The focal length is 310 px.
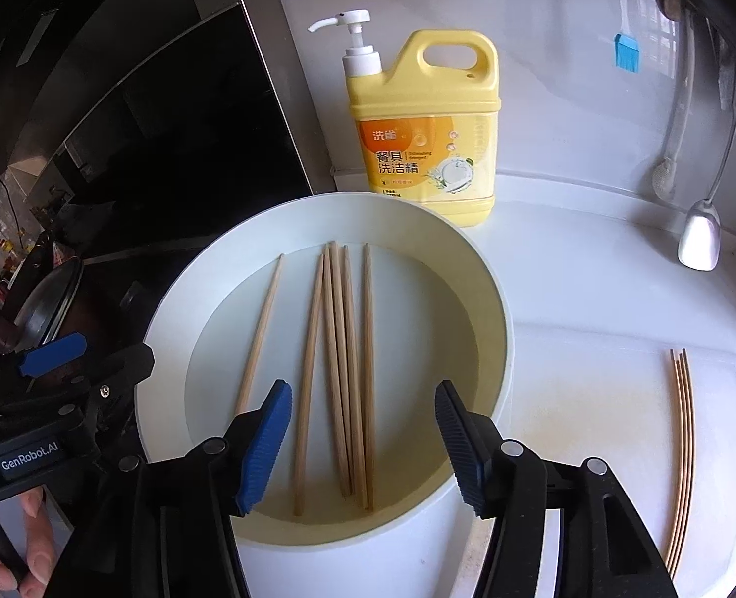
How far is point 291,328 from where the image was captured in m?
0.261

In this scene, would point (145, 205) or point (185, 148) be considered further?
point (145, 205)

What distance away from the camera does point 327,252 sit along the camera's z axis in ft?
1.000

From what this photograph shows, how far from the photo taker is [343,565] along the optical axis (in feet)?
0.507

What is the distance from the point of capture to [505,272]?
0.939 feet

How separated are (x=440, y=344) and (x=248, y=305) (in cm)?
18.6

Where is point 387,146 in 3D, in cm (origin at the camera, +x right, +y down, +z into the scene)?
(1.8, -14.2, 26.0)

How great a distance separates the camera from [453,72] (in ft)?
0.667

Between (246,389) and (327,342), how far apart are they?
3.11 inches

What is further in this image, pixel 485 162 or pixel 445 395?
pixel 485 162

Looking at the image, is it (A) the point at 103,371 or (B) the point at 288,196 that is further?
(B) the point at 288,196

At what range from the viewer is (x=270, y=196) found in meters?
0.343

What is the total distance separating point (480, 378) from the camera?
204 millimetres

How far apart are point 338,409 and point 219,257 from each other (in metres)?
0.192

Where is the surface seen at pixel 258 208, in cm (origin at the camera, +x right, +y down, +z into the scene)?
(-13.9, -11.7, 36.0)

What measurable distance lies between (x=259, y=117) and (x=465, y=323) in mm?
279

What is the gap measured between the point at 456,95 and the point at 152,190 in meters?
0.419

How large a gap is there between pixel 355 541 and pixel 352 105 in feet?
1.023

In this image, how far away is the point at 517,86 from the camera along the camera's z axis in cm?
24.4

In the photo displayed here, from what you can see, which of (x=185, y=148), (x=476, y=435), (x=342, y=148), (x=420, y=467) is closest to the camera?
(x=476, y=435)

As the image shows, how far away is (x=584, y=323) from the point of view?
0.232 metres

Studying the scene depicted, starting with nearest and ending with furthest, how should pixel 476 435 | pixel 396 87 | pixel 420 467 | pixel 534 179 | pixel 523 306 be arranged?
pixel 476 435 → pixel 420 467 → pixel 396 87 → pixel 523 306 → pixel 534 179

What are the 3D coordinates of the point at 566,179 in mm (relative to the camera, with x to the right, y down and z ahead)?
(255, -158, 311)
